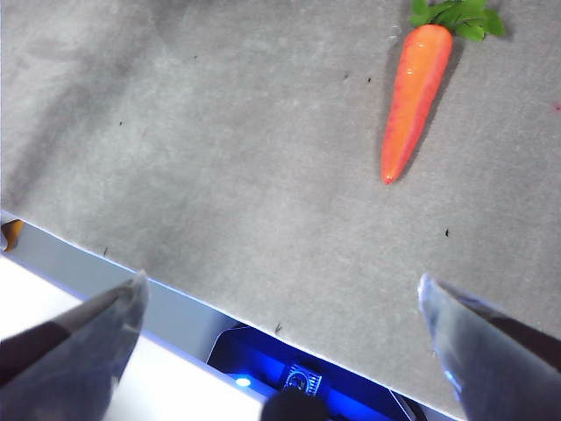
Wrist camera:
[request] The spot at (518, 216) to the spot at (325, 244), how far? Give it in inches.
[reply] 6.0 inches
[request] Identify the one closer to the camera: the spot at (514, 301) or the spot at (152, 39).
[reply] the spot at (514, 301)
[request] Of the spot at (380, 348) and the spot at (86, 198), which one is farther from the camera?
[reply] the spot at (86, 198)
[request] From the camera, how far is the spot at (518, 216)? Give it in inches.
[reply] 12.1 inches
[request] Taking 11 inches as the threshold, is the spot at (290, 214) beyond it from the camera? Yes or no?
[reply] yes
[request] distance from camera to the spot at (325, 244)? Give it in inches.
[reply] 13.9 inches
